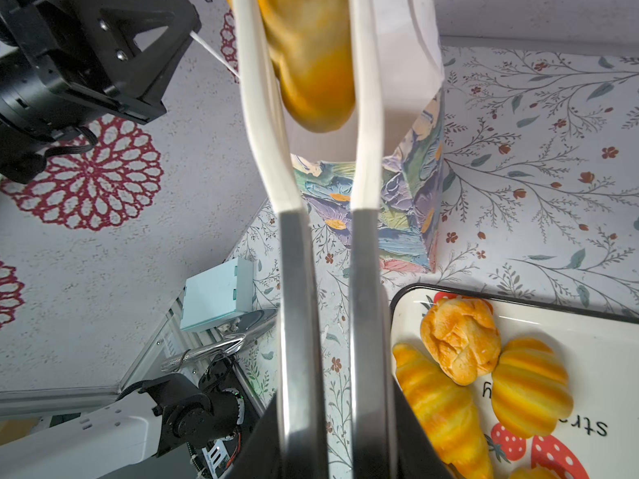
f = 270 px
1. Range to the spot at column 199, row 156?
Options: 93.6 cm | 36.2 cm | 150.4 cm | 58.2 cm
58.2 cm
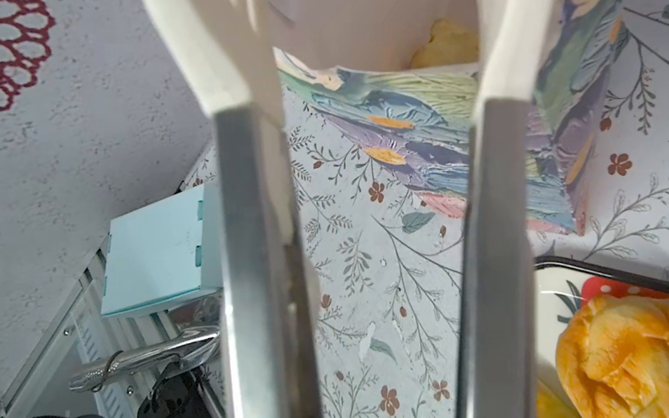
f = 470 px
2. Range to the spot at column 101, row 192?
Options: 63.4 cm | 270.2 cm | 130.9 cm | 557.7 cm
63.4 cm
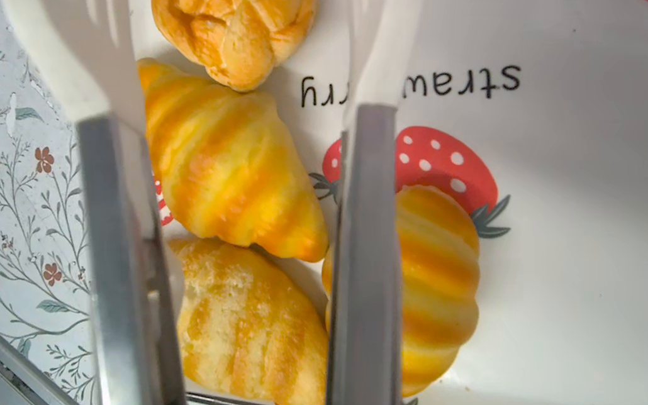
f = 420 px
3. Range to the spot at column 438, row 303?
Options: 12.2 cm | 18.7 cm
18.7 cm
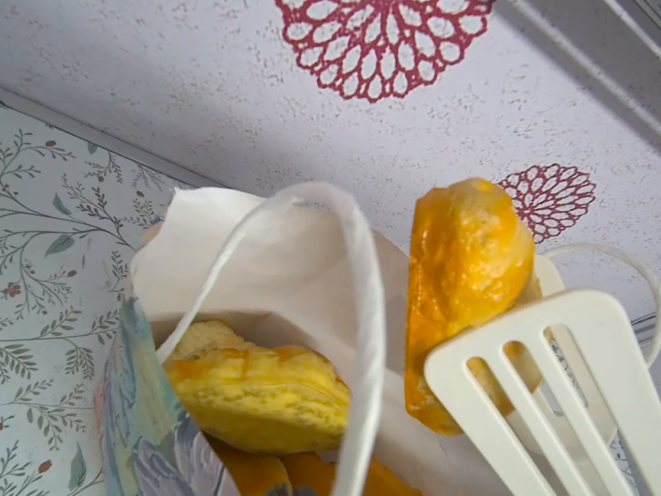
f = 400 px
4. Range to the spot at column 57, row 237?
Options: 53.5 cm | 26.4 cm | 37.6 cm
37.6 cm
